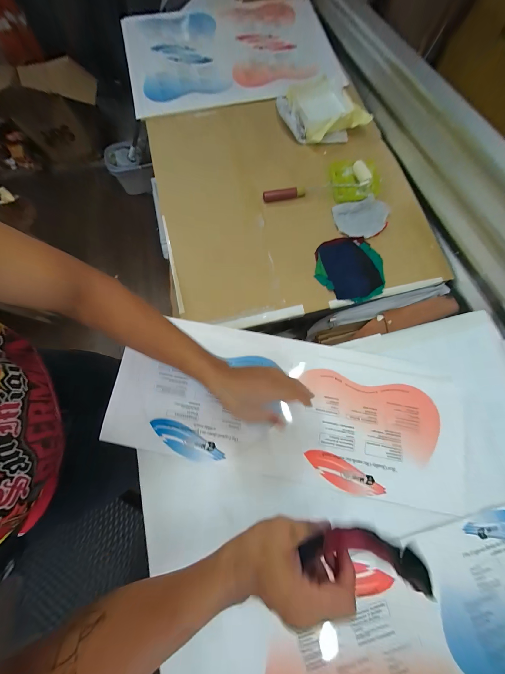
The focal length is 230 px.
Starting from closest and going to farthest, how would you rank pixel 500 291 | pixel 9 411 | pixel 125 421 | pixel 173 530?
pixel 9 411 → pixel 173 530 → pixel 125 421 → pixel 500 291

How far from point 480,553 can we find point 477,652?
0.137 metres

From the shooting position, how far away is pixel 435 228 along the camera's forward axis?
0.647 meters

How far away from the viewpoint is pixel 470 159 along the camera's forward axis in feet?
1.786

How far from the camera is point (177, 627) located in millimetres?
222

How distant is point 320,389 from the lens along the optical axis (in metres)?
0.479

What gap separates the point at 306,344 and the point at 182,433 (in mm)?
314

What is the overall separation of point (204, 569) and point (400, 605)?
398 millimetres

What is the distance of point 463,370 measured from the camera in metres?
0.491

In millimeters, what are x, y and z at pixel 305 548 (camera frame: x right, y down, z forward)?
(55, 222, 241)

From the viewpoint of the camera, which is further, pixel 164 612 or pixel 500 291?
pixel 500 291

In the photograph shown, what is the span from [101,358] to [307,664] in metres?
0.742

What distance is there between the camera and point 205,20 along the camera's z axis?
838mm

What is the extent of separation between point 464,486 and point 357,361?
0.301m

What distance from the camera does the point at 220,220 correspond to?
1.315m

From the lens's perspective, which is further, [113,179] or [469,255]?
[113,179]

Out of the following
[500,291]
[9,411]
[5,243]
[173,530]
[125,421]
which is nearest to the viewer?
[5,243]

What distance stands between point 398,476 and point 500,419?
0.256m

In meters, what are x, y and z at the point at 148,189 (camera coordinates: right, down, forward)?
(-0.639, -0.909, 1.409)

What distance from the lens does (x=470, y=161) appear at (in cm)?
54.5

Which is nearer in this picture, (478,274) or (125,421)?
(125,421)

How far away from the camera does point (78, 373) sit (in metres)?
0.563

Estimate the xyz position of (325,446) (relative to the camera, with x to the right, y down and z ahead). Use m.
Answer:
(0.145, 0.217, 0.454)
